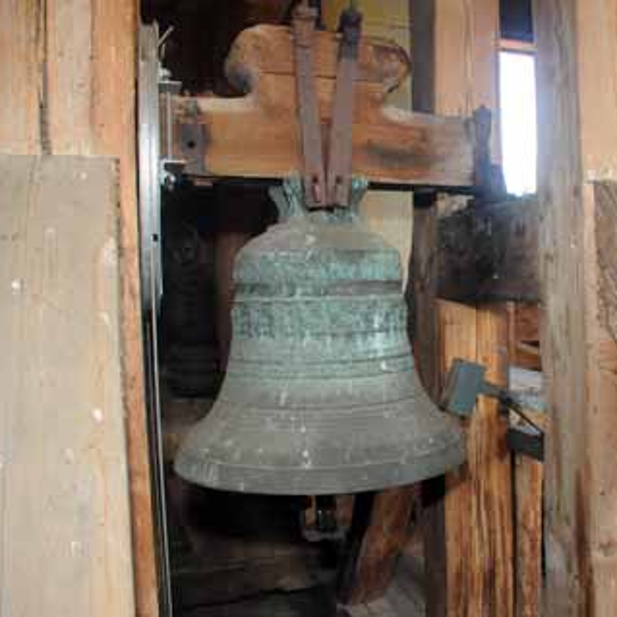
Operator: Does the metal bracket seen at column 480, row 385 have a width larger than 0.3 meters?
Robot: No.
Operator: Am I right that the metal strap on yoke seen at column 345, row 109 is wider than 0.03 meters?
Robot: Yes.
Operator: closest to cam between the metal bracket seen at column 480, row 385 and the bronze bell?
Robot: The bronze bell.
